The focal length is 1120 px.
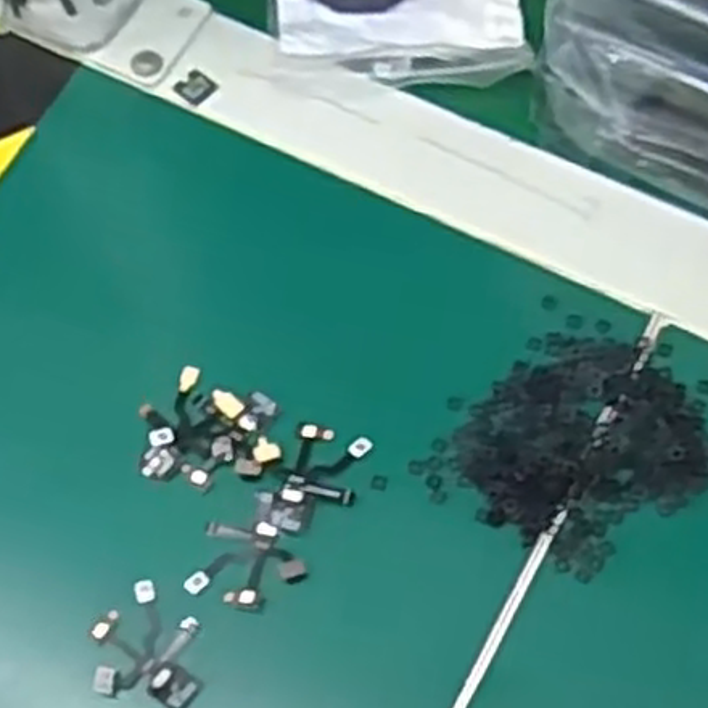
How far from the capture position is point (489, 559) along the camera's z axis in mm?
316

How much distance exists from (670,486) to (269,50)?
0.671ft

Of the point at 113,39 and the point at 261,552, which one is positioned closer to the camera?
the point at 261,552

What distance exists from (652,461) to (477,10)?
18.3 cm

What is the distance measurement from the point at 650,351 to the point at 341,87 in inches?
5.49

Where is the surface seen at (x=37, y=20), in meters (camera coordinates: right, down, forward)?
(-0.105, -0.109, 0.400)

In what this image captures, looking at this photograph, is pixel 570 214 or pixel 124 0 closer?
pixel 570 214

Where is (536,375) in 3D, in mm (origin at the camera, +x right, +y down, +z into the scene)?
(56, 7, 344)

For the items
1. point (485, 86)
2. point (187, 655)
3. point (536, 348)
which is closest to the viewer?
point (187, 655)

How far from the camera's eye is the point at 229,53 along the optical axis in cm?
40.9

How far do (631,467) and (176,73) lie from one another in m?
0.207

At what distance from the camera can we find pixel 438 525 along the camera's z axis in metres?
0.323

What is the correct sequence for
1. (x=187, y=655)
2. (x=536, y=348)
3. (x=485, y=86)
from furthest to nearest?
(x=485, y=86) > (x=536, y=348) > (x=187, y=655)

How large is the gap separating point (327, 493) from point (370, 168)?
0.117m

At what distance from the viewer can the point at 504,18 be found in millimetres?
418

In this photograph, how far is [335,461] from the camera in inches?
13.12

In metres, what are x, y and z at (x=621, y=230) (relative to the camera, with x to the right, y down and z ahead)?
(0.086, -0.038, 0.366)

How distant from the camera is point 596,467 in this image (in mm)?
328

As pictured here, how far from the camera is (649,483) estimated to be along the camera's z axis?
32.6 centimetres

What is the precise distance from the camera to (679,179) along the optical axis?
371 mm

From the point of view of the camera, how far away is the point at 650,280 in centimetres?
35.8

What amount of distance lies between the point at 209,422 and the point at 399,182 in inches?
4.11

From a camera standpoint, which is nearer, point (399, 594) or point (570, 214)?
point (399, 594)
